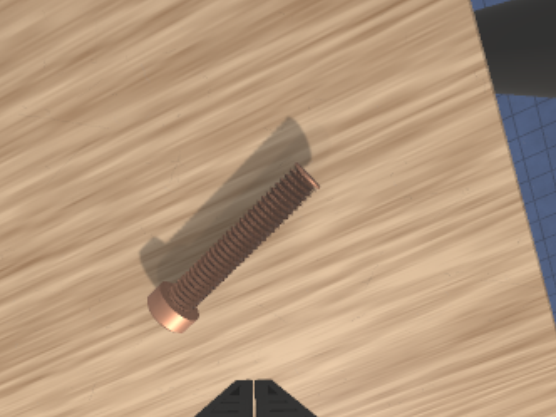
In terms of distance to the camera, which is greater: the point at x=463, y=394 or the point at x=169, y=173? Answer in a sentence. The point at x=463, y=394 is the farther one.
How much distance lies between the point at x=397, y=339 and the bolt located at x=228, y=252, point to point? Roughly is fine. Tell me briefly. 5 inches or so.
depth from camera for the bolt located at x=228, y=252
Roughly is fine. Tell me briefly. Around 11 inches.
